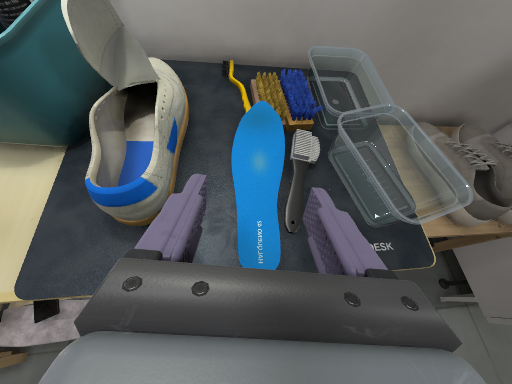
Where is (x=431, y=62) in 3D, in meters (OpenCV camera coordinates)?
(0.384, -0.283, 0.461)

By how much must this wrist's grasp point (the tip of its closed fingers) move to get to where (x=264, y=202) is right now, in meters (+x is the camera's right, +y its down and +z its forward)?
(0.011, 0.010, 0.137)

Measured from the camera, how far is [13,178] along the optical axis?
270 mm

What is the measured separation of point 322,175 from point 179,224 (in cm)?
27.2

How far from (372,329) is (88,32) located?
0.296 meters

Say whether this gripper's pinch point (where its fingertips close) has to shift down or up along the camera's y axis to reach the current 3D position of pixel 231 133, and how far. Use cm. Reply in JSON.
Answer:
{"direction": "up", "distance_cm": 9.9}

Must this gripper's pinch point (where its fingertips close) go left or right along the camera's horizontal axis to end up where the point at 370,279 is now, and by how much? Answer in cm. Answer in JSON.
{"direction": "right", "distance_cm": 3.6}

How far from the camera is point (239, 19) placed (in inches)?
14.18

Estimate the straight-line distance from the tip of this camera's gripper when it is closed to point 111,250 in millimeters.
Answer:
202

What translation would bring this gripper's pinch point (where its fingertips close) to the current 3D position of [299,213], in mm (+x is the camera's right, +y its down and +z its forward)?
(57, 25, 131)

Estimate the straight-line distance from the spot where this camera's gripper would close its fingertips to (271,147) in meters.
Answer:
0.182

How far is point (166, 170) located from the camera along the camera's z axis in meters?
0.242

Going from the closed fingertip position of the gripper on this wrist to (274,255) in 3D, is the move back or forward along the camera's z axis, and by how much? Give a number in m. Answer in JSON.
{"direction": "forward", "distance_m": 0.107}

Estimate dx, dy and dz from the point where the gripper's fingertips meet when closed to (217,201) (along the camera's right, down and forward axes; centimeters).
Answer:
(-5.3, 0.8, 13.3)

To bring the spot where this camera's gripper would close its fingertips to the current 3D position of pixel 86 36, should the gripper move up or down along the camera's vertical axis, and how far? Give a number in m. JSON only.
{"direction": "up", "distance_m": 0.147}

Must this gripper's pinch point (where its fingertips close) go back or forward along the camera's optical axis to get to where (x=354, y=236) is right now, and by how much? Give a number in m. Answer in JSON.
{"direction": "back", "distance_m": 0.050}

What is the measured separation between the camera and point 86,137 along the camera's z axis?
0.306 metres

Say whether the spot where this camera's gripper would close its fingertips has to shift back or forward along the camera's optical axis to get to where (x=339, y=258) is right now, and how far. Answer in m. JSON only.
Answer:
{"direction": "back", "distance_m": 0.059}

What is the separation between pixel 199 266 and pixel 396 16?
52.9 cm

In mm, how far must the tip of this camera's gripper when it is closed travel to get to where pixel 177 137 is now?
188
